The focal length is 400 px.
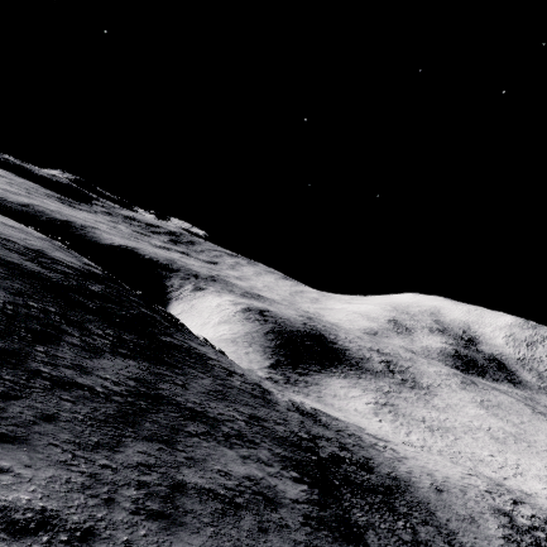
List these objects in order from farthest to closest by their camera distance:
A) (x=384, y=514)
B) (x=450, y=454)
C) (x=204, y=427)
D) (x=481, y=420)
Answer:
(x=481, y=420), (x=450, y=454), (x=384, y=514), (x=204, y=427)

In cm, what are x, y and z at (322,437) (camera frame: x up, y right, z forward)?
(-1110, 320, 2642)

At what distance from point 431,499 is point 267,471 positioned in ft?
52.7

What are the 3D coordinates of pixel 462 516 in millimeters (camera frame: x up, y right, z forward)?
(-15859, 12129, 26153)

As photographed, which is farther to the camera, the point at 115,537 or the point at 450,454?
the point at 450,454

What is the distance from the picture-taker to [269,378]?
6547cm

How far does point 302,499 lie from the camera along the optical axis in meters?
15.6

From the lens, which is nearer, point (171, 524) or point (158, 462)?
point (171, 524)

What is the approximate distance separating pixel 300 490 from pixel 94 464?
9.97 meters

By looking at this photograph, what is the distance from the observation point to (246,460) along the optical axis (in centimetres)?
1583

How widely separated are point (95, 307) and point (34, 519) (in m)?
16.6

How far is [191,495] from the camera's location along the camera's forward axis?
10.8 m

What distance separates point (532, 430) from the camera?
8358 centimetres

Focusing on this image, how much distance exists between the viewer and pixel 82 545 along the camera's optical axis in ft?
22.1

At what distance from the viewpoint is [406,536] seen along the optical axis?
18.7 meters

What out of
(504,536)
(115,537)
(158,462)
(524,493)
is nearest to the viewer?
(115,537)

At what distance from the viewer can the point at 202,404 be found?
18564mm

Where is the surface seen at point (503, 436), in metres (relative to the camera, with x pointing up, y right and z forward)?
(-29.53, 40.26, 74.24)

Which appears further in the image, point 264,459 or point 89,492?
point 264,459

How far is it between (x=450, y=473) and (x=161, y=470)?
32979mm

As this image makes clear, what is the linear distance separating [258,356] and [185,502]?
6647 cm

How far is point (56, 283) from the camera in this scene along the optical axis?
848 inches

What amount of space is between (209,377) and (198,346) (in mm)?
6810
